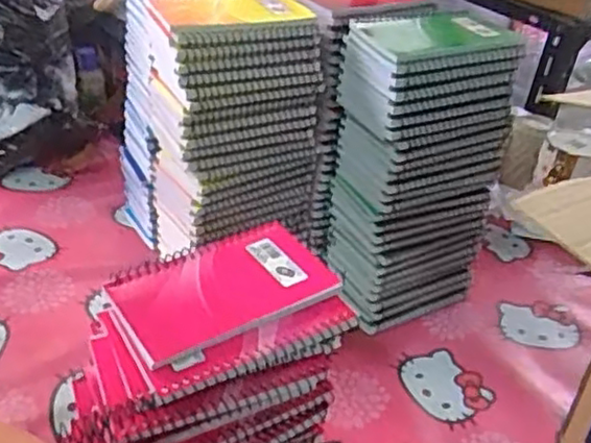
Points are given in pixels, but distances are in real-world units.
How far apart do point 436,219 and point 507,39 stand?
0.581ft

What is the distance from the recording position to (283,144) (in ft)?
2.193

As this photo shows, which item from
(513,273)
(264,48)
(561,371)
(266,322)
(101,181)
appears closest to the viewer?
(266,322)

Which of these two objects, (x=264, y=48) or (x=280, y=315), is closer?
(x=280, y=315)

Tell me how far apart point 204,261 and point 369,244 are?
22.8 cm

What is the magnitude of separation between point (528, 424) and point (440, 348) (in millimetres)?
105

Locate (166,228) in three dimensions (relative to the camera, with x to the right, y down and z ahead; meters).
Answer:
(-0.129, 0.007, 0.721)

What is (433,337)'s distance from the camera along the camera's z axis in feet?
2.319

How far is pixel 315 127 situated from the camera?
67.8 cm

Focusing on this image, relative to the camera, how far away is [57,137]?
88.3cm

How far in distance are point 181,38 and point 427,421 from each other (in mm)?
383

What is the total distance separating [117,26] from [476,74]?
23.14 inches

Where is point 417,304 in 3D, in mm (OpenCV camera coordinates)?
(121, 83, 722)

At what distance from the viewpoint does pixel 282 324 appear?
43.9 centimetres

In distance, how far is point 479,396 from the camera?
651mm

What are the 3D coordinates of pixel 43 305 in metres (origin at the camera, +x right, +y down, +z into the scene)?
(-0.242, 0.081, 0.696)

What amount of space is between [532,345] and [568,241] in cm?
36.9

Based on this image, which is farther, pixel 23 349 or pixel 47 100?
pixel 47 100

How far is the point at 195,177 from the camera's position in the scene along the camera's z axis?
2.101 ft

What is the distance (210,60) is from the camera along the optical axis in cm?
58.8

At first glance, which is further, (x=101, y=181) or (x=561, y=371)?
(x=101, y=181)

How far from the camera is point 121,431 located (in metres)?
0.408

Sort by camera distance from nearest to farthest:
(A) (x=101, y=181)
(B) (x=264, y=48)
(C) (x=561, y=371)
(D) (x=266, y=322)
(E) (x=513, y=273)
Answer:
(D) (x=266, y=322)
(B) (x=264, y=48)
(C) (x=561, y=371)
(E) (x=513, y=273)
(A) (x=101, y=181)
